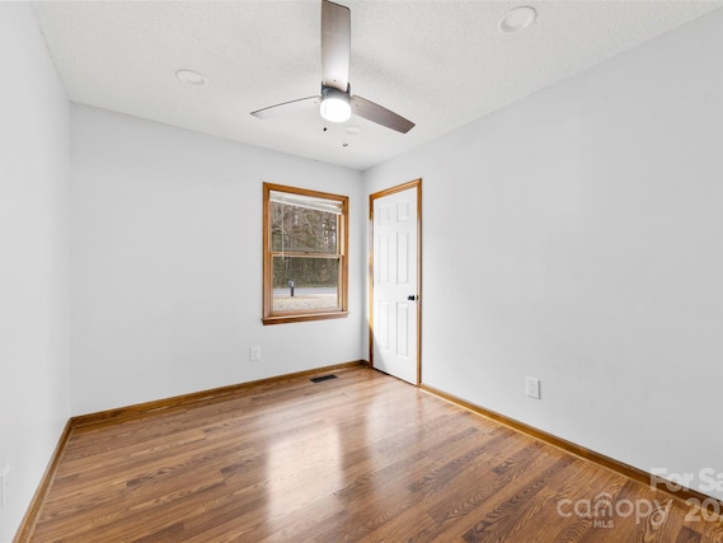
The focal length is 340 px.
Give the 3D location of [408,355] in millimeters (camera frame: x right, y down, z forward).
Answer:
(528, 923, 3698)

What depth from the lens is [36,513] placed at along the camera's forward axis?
1793 mm

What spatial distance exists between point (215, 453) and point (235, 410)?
2.31 ft

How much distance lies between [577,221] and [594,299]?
20.8 inches

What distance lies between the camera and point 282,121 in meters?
3.05

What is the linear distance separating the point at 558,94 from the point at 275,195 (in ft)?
9.27

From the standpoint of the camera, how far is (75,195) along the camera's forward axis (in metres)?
2.78

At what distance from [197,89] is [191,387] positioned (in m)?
2.58

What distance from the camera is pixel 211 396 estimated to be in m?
3.36

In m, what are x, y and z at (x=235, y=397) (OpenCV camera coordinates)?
(-1.22, 1.23, 3.35)

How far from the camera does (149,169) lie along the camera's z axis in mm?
3078

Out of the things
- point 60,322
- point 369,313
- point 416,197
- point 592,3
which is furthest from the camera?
point 369,313

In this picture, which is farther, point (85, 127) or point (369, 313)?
point (369, 313)

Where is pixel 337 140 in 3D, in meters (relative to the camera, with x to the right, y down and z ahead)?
(-0.23, -1.33, 3.42)

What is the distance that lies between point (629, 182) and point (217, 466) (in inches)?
122

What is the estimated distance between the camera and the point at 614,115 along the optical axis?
204 cm

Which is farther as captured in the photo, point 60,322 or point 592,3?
point 60,322

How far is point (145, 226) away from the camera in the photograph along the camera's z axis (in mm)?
3055

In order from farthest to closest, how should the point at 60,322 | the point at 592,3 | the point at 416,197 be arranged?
the point at 416,197
the point at 60,322
the point at 592,3

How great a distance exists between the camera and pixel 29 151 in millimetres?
1792

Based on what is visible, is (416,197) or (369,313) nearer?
(416,197)

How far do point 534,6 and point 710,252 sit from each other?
1549mm

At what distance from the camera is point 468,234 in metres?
3.01
